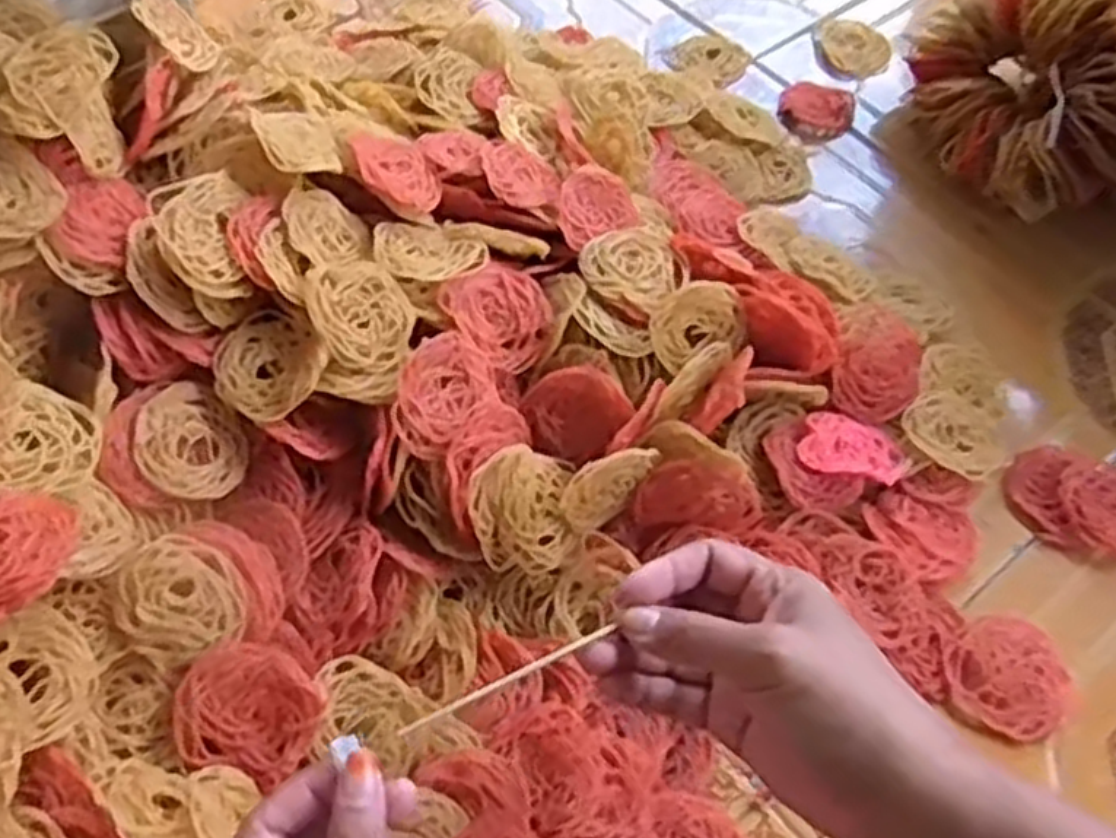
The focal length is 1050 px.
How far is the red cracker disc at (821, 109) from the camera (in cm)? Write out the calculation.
Edge pixels: (776, 112), (854, 112)
Real size ≈ 6.0 cm
Apparent size = 854 − 776 = 78 px
Distance from the camera = focal length × real size ÷ apparent size = 1050 × 6.0 ÷ 78 = 80.8 cm
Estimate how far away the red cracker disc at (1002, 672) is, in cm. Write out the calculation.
Edge pixels: (1011, 617), (1012, 743)
Real size ≈ 6.5 cm
Apparent size = √((1012 − 1011)² + (743 − 617)²) = 126 px
Distance from the camera = focal length × real size ÷ apparent size = 1050 × 6.5 ÷ 126 = 54.2 cm
